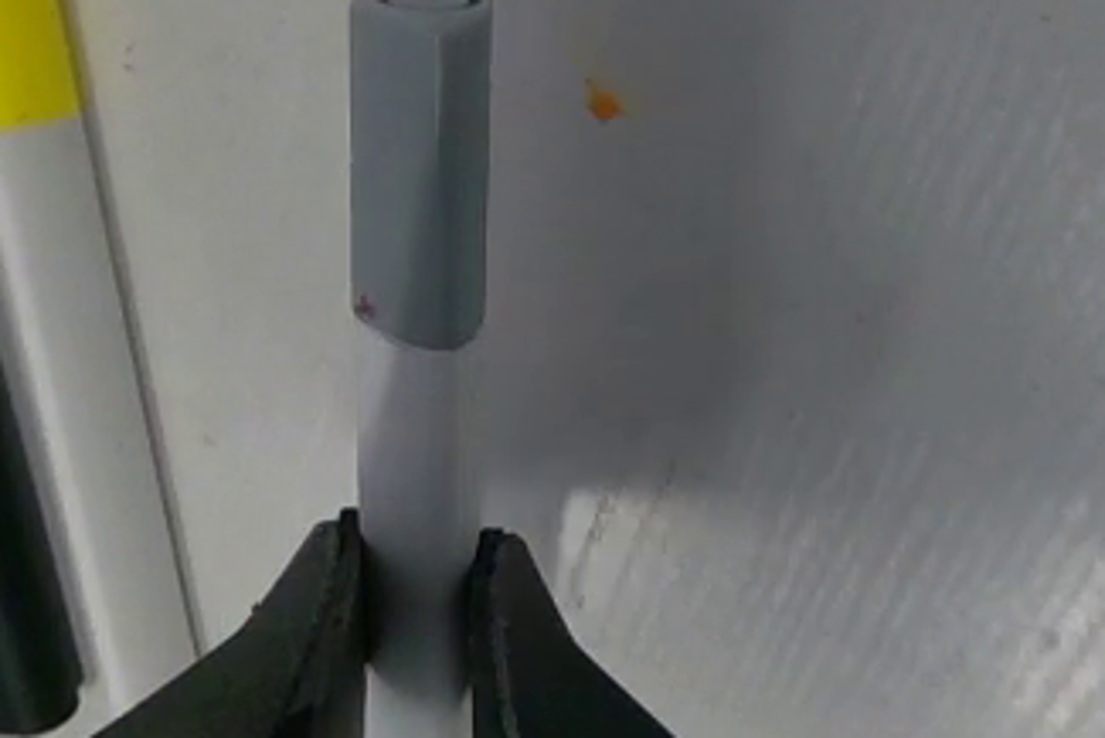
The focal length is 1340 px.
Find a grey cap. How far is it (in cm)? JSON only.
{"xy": [416, 32], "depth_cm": 11.5}
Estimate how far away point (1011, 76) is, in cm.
12.7
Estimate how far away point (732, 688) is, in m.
0.166
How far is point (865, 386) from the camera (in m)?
0.144
